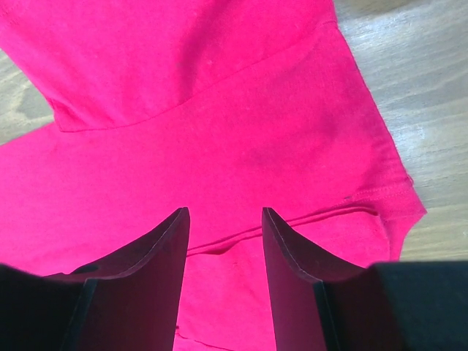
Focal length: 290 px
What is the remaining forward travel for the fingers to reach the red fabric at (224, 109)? 8 cm.
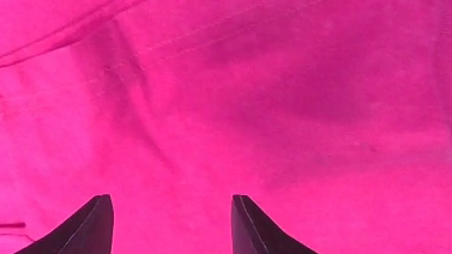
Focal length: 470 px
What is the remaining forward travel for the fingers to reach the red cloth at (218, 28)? 7 cm.
